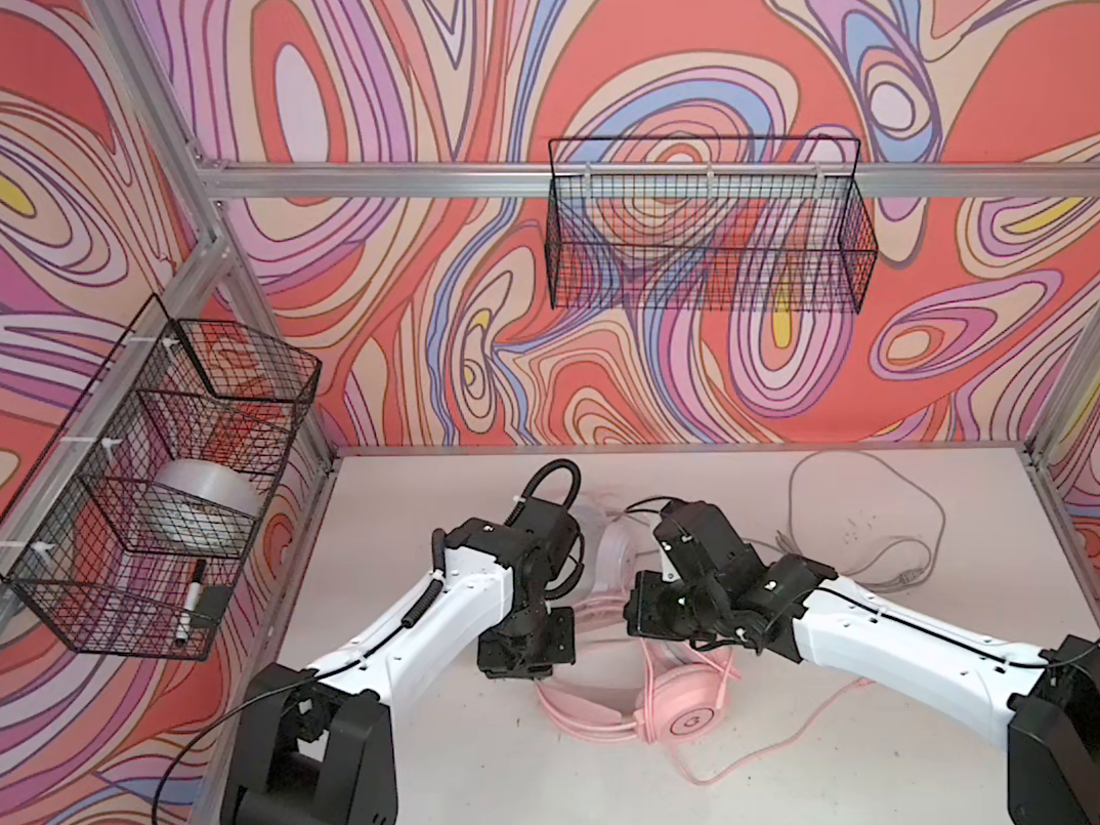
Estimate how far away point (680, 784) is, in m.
0.87
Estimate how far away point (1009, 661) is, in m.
0.51
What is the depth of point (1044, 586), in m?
1.08
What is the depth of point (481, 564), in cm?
61.1
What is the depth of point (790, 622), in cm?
60.2
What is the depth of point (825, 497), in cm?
118.6
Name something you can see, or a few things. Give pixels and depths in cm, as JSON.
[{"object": "grey white headphone cable", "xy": [942, 530], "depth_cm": 114.1}]
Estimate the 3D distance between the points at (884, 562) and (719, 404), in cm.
37.0
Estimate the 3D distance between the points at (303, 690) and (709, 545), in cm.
33.7
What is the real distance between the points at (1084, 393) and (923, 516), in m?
0.33
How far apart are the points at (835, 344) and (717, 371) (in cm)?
18.4
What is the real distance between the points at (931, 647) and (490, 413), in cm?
87.5
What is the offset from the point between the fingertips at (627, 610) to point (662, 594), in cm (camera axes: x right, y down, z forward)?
3.8, -2.7, -9.6
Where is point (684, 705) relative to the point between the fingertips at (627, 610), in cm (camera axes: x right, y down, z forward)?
6.3, 9.2, -7.1
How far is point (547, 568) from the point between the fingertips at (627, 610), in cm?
19.9
